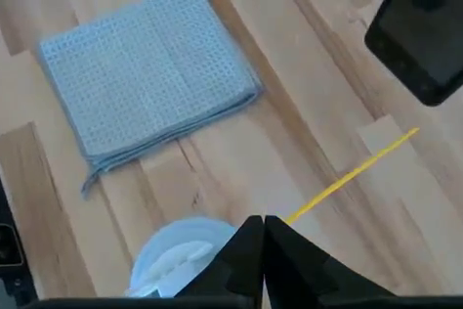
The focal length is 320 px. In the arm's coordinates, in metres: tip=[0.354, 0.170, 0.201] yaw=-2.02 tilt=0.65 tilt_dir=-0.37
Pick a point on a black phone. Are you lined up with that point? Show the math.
Black phone: at (435, 39)
Spot straight below the gripper: (257, 259)
Gap right in the image: about 0.100 m
Gap up in the image: about 0.115 m
Image right, in the arm's axes = (cos(yaw), sin(yaw)) = (cos(-2.02), sin(-2.02)) = (-0.434, -0.901)
Image up, in the arm's axes = (-sin(yaw), cos(yaw)) = (0.901, -0.434)
Move = gap right * image right + gap up * image up = 0.100 * (-0.434, -0.901) + 0.115 * (0.901, -0.434) = (0.060, -0.140) m
Goal = tip + move = (0.354, 0.170) + (0.060, -0.140) = (0.414, 0.030) m
Distance to move = sqrt(0.060^2 + (-0.140)^2) = 0.152 m
Lined up (within 0.02 m)? 0.152 >= 0.02, so no
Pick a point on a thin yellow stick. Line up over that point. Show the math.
Thin yellow stick: at (371, 160)
Spot straight below the gripper: (257, 259)
Gap right in the image: about 0.116 m
Gap up in the image: about 0.097 m
Image right, in the arm's axes = (cos(yaw), sin(yaw)) = (cos(-2.02), sin(-2.02)) = (-0.434, -0.901)
Image up, in the arm's axes = (-sin(yaw), cos(yaw)) = (0.901, -0.434)
Move = gap right * image right + gap up * image up = 0.116 * (-0.434, -0.901) + 0.097 * (0.901, -0.434) = (0.037, -0.147) m
Goal = tip + move = (0.354, 0.170) + (0.037, -0.147) = (0.391, 0.023) m
Distance to move = sqrt(0.037^2 + (-0.147)^2) = 0.152 m
Lined up before moving (within 0.02 m)? 0.152 >= 0.02, so no
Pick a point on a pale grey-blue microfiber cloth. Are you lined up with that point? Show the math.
Pale grey-blue microfiber cloth: at (148, 69)
Spot straight below the gripper: (257, 259)
Gap right in the image: about -0.117 m
Gap up in the image: about 0.202 m
Image right, in the arm's axes = (cos(yaw), sin(yaw)) = (cos(-2.02), sin(-2.02)) = (-0.434, -0.901)
Image up, in the arm's axes = (-sin(yaw), cos(yaw)) = (0.901, -0.434)
Move = gap right * image right + gap up * image up = -0.117 * (-0.434, -0.901) + 0.202 * (0.901, -0.434) = (0.233, 0.018) m
Goal = tip + move = (0.354, 0.170) + (0.233, 0.018) = (0.587, 0.188) m
Distance to move = sqrt(0.233^2 + 0.018^2) = 0.234 m
Lined up (within 0.02 m)? 0.234 >= 0.02, so no
